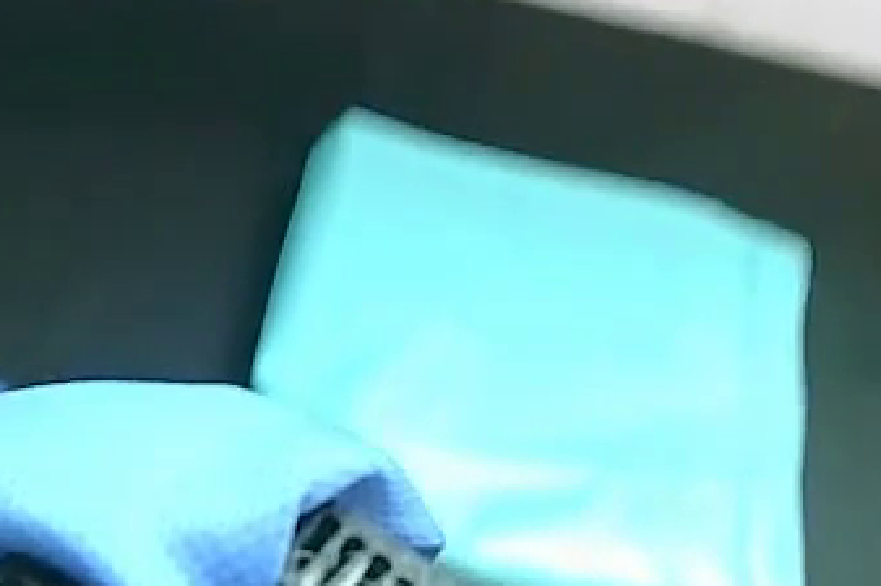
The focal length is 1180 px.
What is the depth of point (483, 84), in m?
0.450
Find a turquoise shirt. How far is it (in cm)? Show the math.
Position in the image: (553, 384)
Opposite edges: (261, 334), (802, 472)
Span in pixels = √((802 − 261)² + (472 − 334)²) = 558 px
Actual span ≈ 17.5 cm
Distance = focal length × actual span ÷ span in pixels = 1180 × 17.5 ÷ 558 = 37.0 cm
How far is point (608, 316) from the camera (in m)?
0.381
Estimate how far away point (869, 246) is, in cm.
45.2
